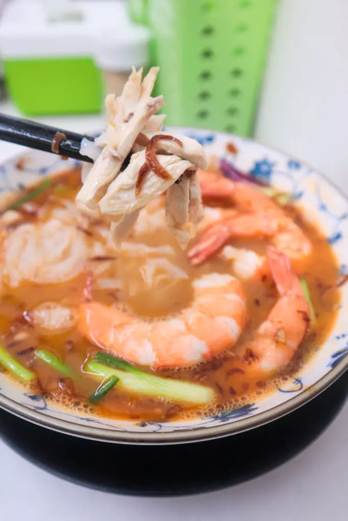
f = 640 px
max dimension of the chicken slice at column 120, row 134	65 mm
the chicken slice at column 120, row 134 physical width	13 mm
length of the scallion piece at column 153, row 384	57 mm
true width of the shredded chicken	51 mm
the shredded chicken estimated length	78 mm
